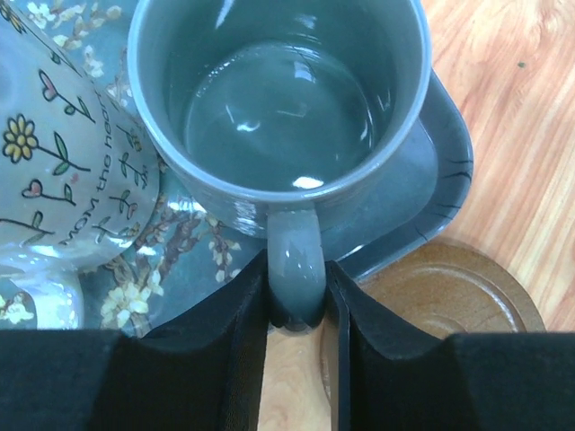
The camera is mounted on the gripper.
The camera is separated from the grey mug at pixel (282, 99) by 0.18 m.
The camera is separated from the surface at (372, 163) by 0.11 m.
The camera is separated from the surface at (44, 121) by 0.10 m.
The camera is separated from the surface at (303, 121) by 0.18 m.
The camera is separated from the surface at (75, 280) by 0.16 m.
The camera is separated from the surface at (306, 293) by 0.12 m.
